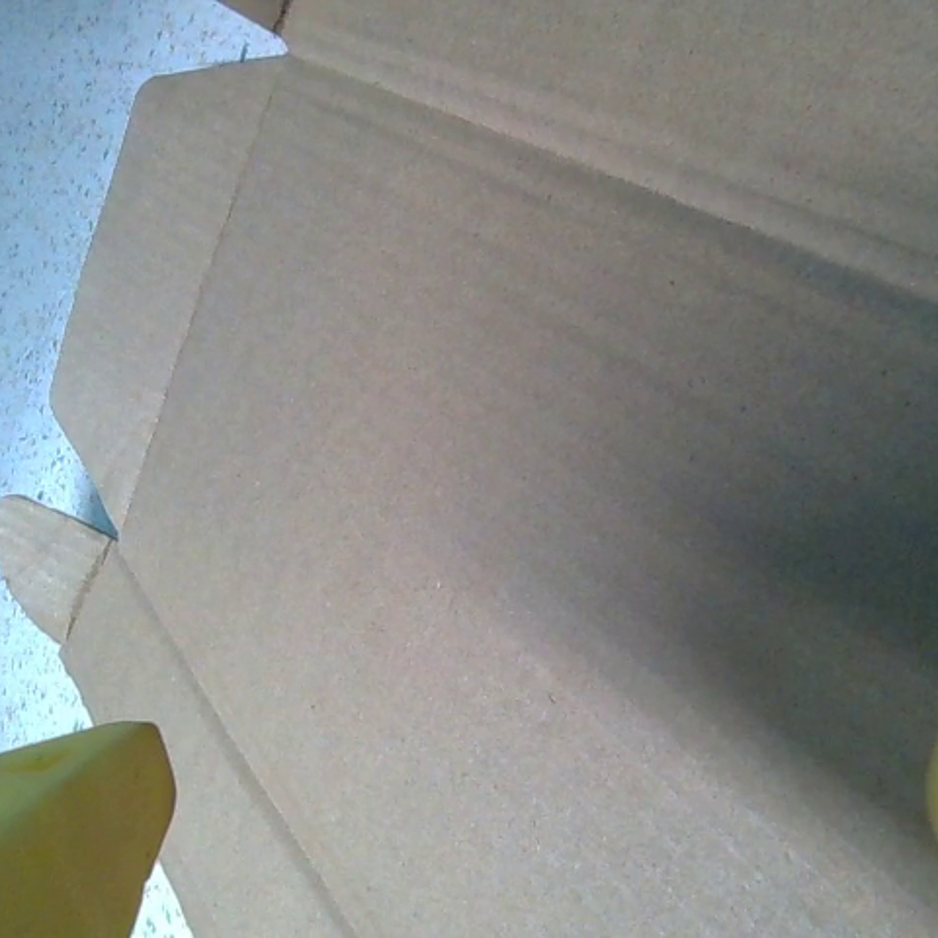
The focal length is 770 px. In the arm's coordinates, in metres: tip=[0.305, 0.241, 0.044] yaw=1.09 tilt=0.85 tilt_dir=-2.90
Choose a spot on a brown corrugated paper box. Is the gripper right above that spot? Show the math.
Brown corrugated paper box: pixel (608, 411)
Where the gripper would land: (674, 722)
Offset right in the image ≈ -0.010 m
Offset up in the image ≈ 0.051 m
Image right, in the arm's axes = (cos(yaw), sin(yaw)) = (cos(1.09), sin(1.09)) = (0.462, 0.887)
Image up, in the arm's axes = (-sin(yaw), cos(yaw)) = (-0.887, 0.462)
Move = offset right × image right + offset up × image up = -0.010 × (0.462, 0.887) + 0.051 × (-0.887, 0.462) = (-0.050, 0.015) m
New position = tip + move = (0.305, 0.241) + (-0.050, 0.015) = (0.255, 0.256) m
Length of the move = √((-0.050)² + 0.015²) = 0.052 m
Lined up (within 0.02 m)? 0.052 ≥ 0.02, so no
